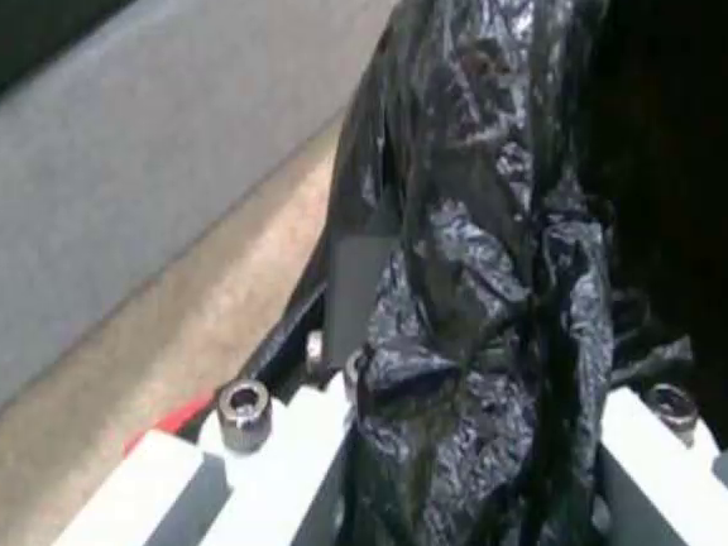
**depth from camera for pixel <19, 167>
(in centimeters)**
around 36.6 cm

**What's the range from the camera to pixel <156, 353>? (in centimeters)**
around 47.6 cm

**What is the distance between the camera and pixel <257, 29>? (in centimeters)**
around 48.2 cm

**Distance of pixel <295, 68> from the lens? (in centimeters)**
around 54.1 cm

